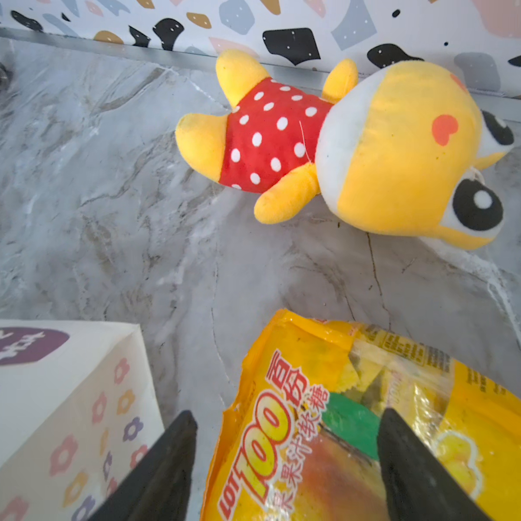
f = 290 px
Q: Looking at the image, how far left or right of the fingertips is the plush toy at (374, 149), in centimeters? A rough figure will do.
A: 5 cm to the right.
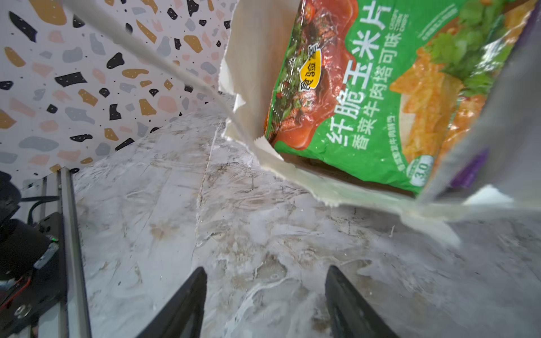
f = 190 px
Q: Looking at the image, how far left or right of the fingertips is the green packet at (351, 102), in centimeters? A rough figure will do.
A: 6 cm to the right.
